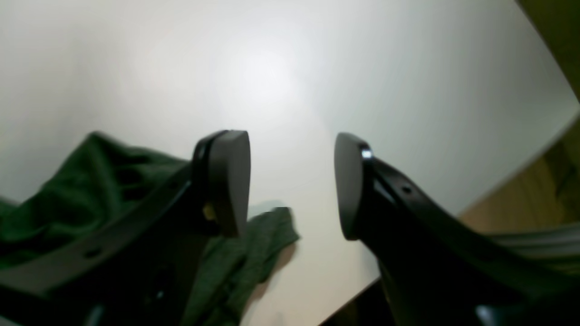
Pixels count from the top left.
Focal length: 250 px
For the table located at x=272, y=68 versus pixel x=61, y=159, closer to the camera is pixel x=61, y=159.
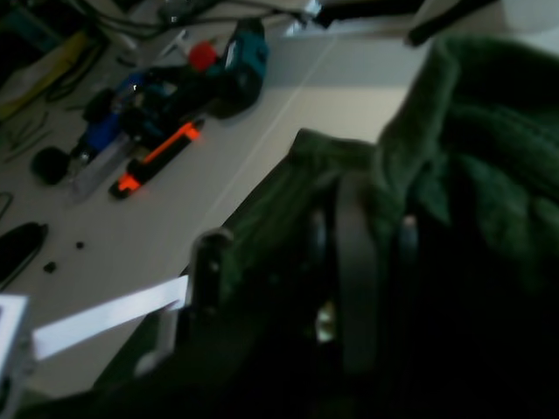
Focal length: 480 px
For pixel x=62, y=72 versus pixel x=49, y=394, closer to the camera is pixel x=49, y=394.
